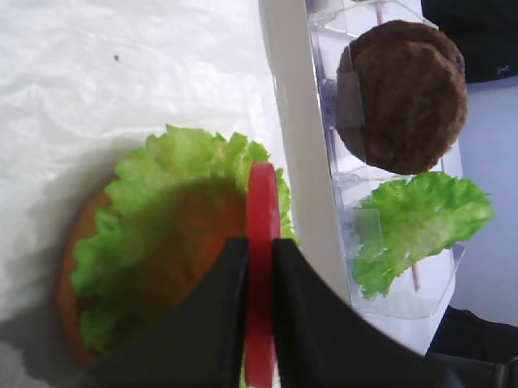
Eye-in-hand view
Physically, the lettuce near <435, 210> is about 105 mm in length.
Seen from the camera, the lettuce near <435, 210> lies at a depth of 297 mm.
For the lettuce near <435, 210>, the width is 66 mm.
